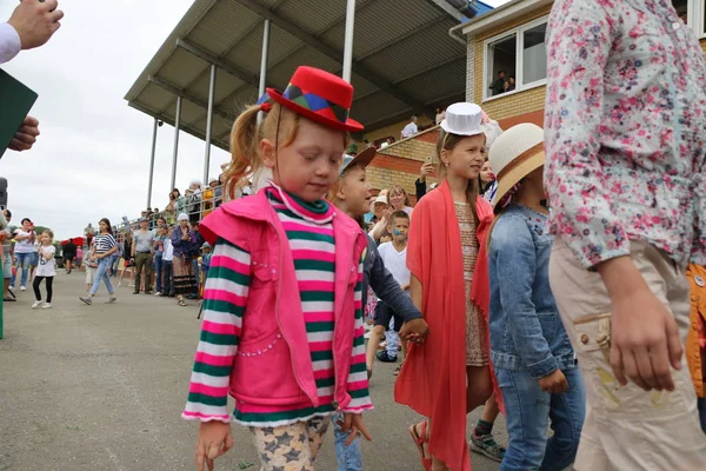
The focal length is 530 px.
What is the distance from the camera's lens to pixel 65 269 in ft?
113

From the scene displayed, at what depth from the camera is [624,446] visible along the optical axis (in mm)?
1267

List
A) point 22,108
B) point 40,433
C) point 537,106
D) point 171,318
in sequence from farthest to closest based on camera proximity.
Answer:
point 537,106
point 171,318
point 40,433
point 22,108

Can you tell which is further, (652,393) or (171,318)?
(171,318)

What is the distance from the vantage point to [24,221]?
13594mm

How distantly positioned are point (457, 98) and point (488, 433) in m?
17.9

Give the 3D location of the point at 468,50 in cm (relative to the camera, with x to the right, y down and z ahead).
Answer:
(323, -516, 1483)

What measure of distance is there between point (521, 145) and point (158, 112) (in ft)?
95.6

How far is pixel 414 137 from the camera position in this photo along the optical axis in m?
15.2

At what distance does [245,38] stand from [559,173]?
1908 centimetres

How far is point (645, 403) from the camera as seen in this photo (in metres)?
1.23

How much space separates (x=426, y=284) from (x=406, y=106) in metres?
19.8

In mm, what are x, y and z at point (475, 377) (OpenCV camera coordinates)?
(636, 734, 2756)

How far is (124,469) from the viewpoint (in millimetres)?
2971

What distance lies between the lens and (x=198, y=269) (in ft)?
46.0

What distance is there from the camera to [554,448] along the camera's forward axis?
2291mm

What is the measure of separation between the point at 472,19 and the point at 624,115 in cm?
1409

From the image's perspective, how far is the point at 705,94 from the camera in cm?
137

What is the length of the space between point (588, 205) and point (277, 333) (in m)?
0.98

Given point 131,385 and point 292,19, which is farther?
point 292,19

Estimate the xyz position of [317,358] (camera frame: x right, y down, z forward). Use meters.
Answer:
(-0.12, 0.40, 1.73)

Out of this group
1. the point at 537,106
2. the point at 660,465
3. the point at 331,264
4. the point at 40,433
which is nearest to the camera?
the point at 660,465

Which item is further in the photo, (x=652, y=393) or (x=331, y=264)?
(x=331, y=264)
